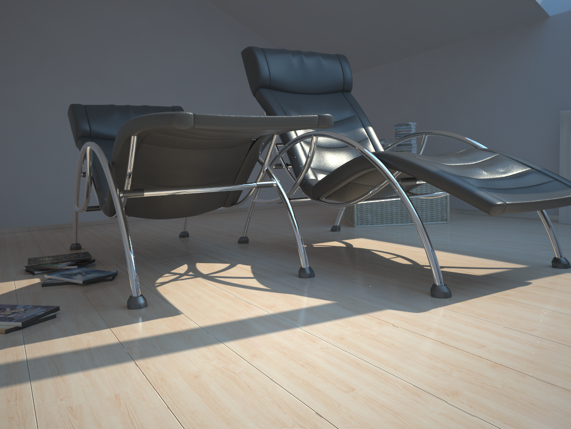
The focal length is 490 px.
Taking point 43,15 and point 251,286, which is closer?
point 251,286

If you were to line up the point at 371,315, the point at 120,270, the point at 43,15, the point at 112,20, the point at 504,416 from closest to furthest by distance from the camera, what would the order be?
the point at 504,416
the point at 371,315
the point at 120,270
the point at 43,15
the point at 112,20

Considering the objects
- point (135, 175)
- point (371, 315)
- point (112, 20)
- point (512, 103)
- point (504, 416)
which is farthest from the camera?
point (112, 20)

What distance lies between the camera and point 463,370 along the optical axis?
3.90 feet

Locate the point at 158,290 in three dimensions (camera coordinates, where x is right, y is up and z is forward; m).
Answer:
(-0.54, -0.32, 2.12)

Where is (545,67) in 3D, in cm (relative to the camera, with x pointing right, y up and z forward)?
(194, 109, 368)

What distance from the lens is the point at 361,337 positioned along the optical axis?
1.44m

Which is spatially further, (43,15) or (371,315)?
(43,15)

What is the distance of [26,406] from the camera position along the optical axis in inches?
43.4

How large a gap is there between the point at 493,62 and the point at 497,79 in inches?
5.8

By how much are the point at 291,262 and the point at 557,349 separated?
4.83 ft

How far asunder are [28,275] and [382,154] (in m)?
1.89

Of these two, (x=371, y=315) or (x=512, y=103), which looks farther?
(x=512, y=103)

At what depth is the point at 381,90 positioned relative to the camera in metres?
5.24

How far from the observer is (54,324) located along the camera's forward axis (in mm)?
1695

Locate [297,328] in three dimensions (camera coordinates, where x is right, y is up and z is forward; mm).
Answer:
(38, -356, 1550)

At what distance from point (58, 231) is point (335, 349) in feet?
12.4

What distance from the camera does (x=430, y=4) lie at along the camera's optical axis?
3997mm

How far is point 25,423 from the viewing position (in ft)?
3.38

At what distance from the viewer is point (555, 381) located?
3.64 ft

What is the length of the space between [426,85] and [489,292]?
129 inches

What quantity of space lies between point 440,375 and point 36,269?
2.24m

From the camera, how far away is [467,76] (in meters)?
4.29
